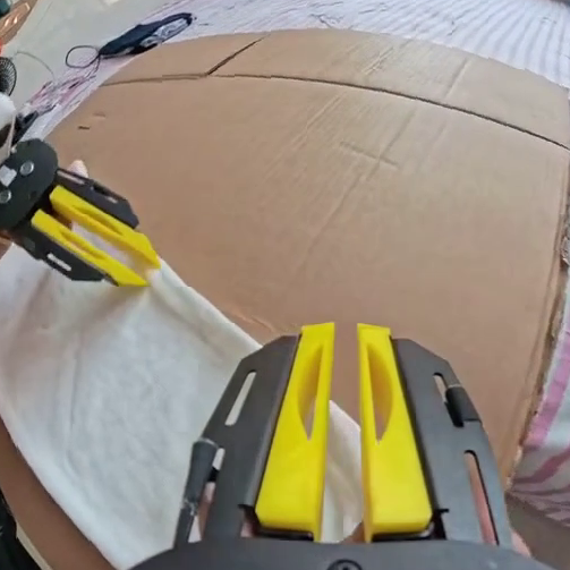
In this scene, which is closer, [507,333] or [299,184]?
[507,333]

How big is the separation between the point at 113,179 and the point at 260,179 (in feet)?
1.17

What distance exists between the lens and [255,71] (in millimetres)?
741

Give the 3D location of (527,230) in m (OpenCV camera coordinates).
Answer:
(0.322, -0.087, 0.350)

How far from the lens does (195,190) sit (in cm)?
53.2

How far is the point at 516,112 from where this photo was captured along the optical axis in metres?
0.49

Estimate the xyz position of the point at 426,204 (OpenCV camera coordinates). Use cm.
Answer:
(19.0, -11.6, 40.8)

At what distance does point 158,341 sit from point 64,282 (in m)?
0.26

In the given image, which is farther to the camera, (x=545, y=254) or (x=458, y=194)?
(x=458, y=194)

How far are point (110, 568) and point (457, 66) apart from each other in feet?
3.70

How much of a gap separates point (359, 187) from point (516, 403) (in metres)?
0.35

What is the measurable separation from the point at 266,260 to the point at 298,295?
0.235 feet

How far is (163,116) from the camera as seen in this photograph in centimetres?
73.0

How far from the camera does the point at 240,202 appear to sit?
1.605 ft

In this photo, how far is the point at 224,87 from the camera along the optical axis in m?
0.73

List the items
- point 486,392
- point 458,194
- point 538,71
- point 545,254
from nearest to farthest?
point 486,392 < point 545,254 < point 458,194 < point 538,71

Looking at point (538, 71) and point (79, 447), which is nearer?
point (79, 447)

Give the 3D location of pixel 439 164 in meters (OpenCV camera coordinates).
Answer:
(0.229, -0.194, 0.442)

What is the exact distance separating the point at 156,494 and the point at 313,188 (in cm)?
44.9

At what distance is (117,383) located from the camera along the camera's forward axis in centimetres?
37.9

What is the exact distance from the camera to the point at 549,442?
0.24 meters

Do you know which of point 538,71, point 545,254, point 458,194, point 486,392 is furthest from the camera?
point 538,71

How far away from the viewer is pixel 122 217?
418 mm
